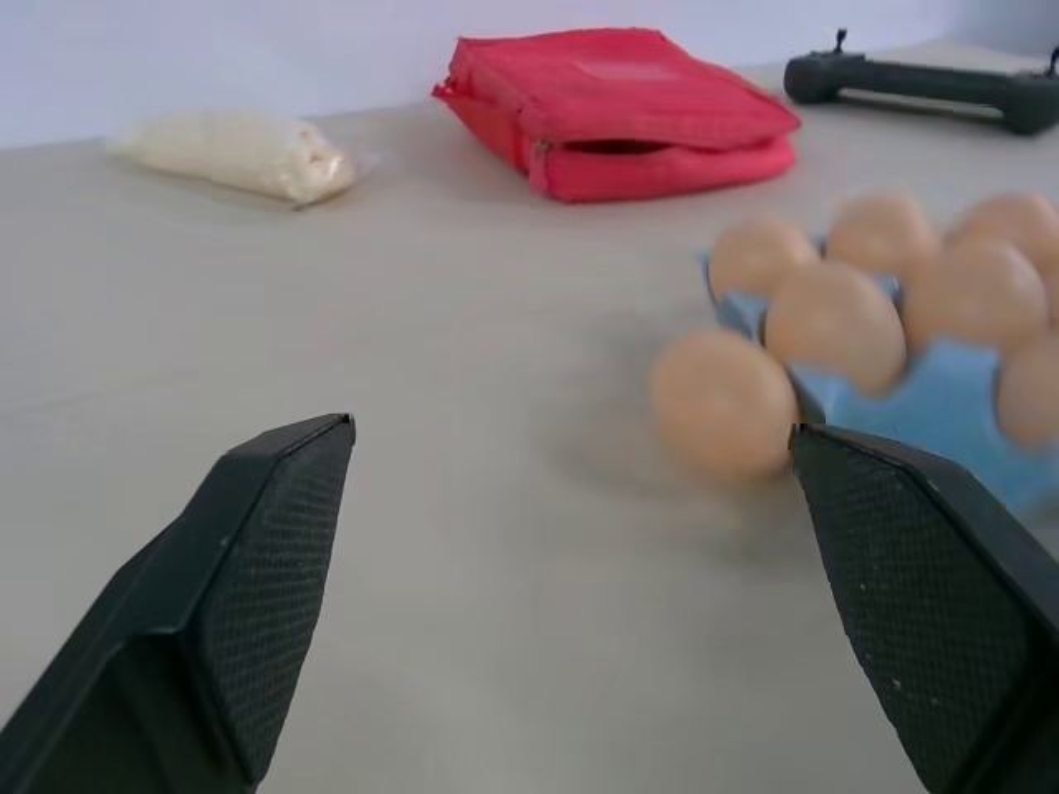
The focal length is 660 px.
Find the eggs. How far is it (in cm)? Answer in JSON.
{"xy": [723, 402], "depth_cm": 17.3}
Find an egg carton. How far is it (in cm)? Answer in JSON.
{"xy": [927, 399], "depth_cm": 17.6}
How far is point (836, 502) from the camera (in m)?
0.088
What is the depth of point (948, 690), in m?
0.065
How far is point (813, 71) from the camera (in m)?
0.563
